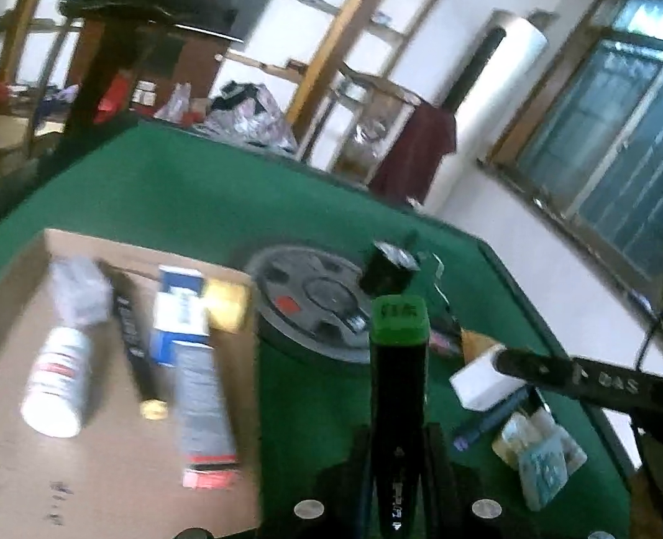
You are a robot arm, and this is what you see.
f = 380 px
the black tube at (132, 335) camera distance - 9 inches
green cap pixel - (399, 320)
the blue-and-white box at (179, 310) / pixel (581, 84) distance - 90 inches
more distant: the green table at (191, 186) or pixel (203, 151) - pixel (203, 151)
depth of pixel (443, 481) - 3 inches
